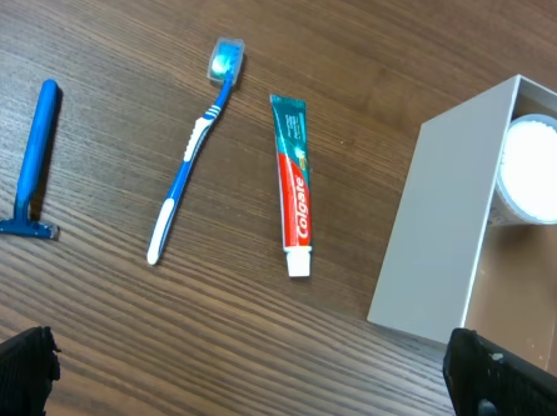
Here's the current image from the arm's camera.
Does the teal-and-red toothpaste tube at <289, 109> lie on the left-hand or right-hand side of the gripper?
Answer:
Right.
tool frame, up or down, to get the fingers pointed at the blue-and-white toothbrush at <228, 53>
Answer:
Up.
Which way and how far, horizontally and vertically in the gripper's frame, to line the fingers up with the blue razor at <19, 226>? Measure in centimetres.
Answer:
15.6 centimetres left and 6.1 centimetres down.
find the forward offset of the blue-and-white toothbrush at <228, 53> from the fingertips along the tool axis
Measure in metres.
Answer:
Around 0.268 metres.
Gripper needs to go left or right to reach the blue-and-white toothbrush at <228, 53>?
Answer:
Left.
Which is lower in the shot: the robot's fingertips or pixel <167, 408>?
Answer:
Pixel <167, 408>.
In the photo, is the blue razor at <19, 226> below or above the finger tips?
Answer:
Above.
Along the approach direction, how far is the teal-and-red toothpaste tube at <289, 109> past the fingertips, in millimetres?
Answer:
Around 255 millimetres.
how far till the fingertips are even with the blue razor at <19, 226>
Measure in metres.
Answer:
Around 0.166 metres.
